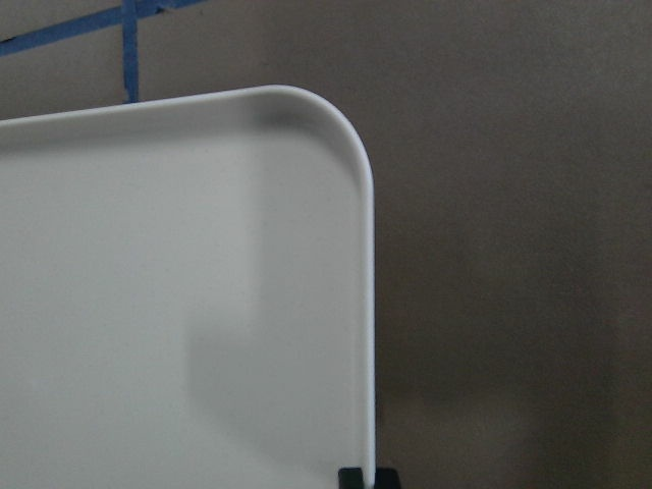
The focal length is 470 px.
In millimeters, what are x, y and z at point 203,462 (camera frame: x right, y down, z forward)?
(-49, 86, 185)

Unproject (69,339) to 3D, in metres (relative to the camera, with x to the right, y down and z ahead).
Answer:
(-0.114, 0.043, 0.208)

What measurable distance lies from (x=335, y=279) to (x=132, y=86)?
0.533 ft

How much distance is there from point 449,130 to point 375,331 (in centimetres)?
8.9

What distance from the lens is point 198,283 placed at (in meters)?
0.192

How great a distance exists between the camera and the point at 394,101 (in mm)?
201

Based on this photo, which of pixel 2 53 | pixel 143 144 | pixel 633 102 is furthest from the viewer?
pixel 2 53

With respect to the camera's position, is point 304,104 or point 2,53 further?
point 2,53

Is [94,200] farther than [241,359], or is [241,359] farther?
[94,200]

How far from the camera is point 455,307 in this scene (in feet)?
0.625

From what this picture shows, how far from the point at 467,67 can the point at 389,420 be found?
149mm

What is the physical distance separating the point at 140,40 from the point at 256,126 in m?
0.111

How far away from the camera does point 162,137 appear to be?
203 millimetres

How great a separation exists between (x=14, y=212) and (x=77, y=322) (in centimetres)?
6.4

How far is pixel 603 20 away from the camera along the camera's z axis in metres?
0.174

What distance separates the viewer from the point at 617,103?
0.564 feet

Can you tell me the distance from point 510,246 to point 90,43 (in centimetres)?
24.7

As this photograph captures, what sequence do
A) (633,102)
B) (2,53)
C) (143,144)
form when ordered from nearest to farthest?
1. (633,102)
2. (143,144)
3. (2,53)

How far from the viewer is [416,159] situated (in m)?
0.197

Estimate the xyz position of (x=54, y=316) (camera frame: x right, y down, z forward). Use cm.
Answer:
(-12.2, 3.3, 21.1)

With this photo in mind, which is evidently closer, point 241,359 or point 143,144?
point 241,359

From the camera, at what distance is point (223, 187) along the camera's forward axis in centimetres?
19.2

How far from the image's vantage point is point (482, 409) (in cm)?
18.6
